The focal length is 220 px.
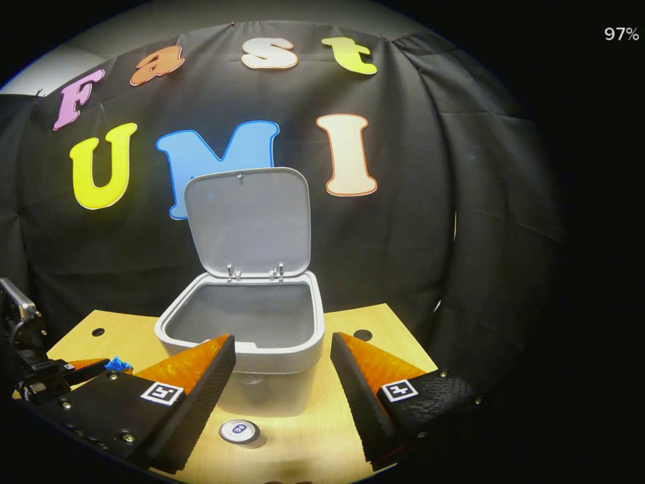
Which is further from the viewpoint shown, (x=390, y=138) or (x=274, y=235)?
(x=390, y=138)

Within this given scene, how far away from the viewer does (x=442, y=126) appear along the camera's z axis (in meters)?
0.598

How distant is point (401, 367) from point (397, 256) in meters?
0.661

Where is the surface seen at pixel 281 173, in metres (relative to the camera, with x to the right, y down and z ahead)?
(-0.055, -0.111, 0.286)

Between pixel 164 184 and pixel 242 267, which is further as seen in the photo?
pixel 164 184

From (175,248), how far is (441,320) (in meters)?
0.977

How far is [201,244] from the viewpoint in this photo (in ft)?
1.038

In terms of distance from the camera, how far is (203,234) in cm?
31.0

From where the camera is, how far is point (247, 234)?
0.322 metres

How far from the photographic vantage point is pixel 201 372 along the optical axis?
3.09 inches

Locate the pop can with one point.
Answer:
[240, 430]

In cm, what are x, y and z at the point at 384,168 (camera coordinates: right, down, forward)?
(20.3, -25.8, 62.2)

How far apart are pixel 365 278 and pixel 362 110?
2.048ft

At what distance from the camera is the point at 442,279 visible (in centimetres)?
77.9

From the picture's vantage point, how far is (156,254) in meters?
0.499

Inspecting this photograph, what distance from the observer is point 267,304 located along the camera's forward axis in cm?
36.2

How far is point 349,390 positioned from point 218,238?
12.16 inches
